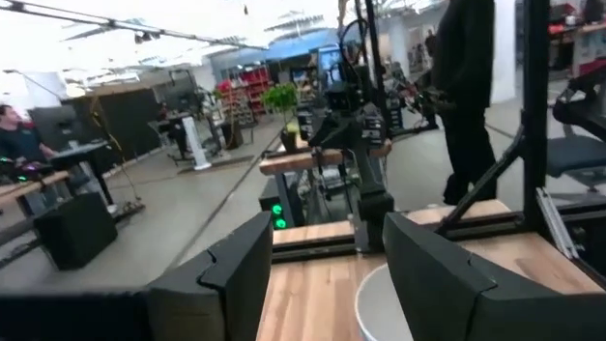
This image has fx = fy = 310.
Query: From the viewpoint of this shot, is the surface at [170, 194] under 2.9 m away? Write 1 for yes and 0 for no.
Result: 0
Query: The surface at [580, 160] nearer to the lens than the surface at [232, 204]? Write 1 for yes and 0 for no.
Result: 1
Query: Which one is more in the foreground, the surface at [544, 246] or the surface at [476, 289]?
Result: The surface at [476, 289] is the nearer one.
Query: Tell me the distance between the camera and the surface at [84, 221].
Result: It's about 3.30 m away.
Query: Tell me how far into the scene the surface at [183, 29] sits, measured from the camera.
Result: Looks like 5.46 m.
